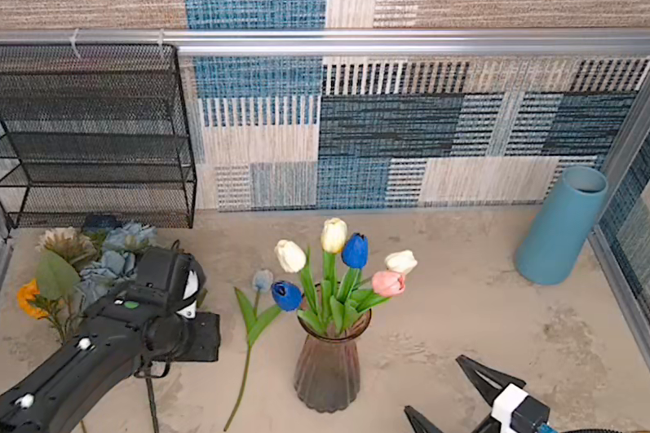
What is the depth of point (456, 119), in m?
1.137
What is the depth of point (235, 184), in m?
1.230
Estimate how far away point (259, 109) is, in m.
1.104
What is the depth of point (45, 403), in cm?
51.0
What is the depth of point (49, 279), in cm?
107.7
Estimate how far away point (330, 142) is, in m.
1.164
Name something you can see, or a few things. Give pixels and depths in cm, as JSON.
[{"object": "pink tulip", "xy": [385, 284], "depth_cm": 74.2}, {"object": "teal cylindrical vase", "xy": [558, 242], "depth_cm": 106.7}, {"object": "red ribbed glass vase", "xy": [326, 379], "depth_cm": 92.6}, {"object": "white tulip", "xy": [401, 261], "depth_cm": 83.9}, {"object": "black wire shelf rack", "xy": [55, 130], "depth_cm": 112.0}]
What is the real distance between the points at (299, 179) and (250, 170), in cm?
10.1
